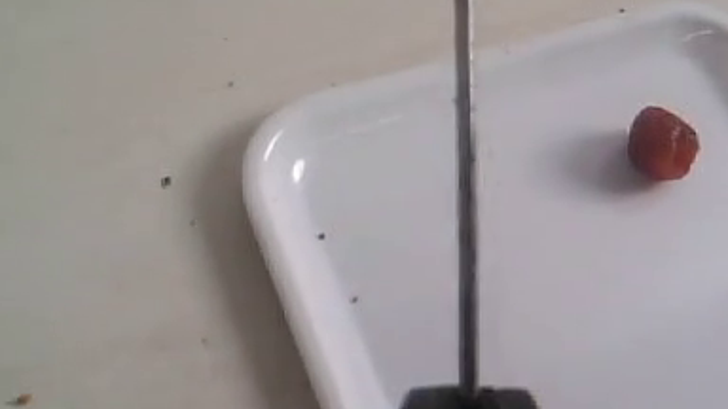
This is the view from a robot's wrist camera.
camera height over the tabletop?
0.261 m
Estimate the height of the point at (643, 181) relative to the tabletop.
0.000 m
